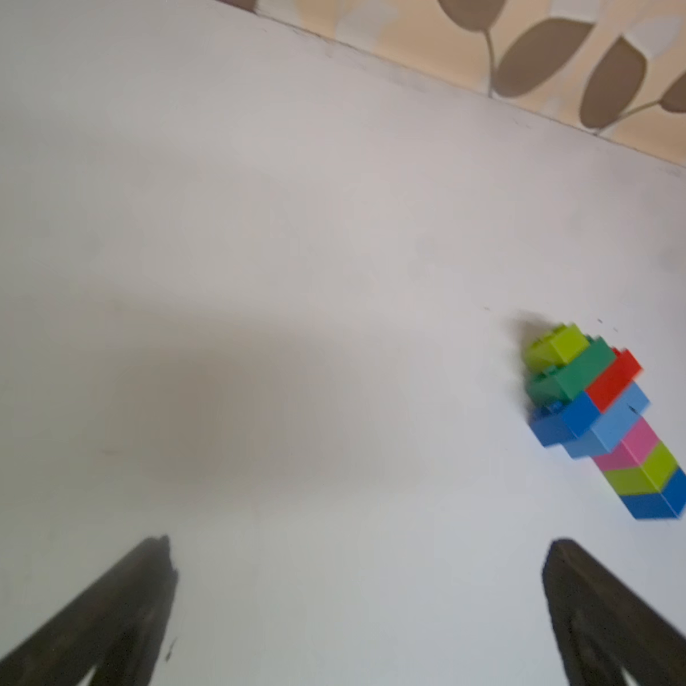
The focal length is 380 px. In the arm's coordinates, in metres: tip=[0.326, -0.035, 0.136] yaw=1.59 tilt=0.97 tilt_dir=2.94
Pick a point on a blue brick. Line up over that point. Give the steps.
Blue brick: at (561, 422)
Going straight down, the gripper lands at: (286, 552)
Offset right in the image ~ 0.175 m
Offset up in the image ~ 0.073 m
Image right, in the arm's axes = (cos(yaw), sin(yaw)) = (cos(1.59), sin(1.59)) = (-0.019, 1.000)
Image up, in the arm's axes = (-sin(yaw), cos(yaw)) = (-1.000, -0.019)
Move = offset right * image right + offset up * image up = 0.175 * (-0.019, 1.000) + 0.073 * (-1.000, -0.019) = (-0.076, 0.174) m
Goal = tip + move = (0.326, -0.035) + (-0.076, 0.174) = (0.250, 0.139) m
Length of the move = sqrt((-0.076)**2 + 0.174**2) = 0.190 m
Lined up before the move (within 0.02 m)? 0.190 >= 0.02, so no
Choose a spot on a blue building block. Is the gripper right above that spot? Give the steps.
Blue building block: at (618, 420)
Going straight down, the gripper lands at: (286, 552)
Offset right in the image ~ 0.218 m
Offset up in the image ~ 0.076 m
Image right, in the arm's axes = (cos(yaw), sin(yaw)) = (cos(1.59), sin(1.59)) = (-0.019, 1.000)
Image up, in the arm's axes = (-sin(yaw), cos(yaw)) = (-1.000, -0.019)
Move = offset right * image right + offset up * image up = 0.218 * (-0.019, 1.000) + 0.076 * (-1.000, -0.019) = (-0.080, 0.217) m
Goal = tip + move = (0.326, -0.035) + (-0.080, 0.217) = (0.246, 0.182) m
Length of the move = sqrt((-0.080)**2 + 0.217**2) = 0.231 m
Lined up (within 0.02 m)? 0.231 >= 0.02, so no
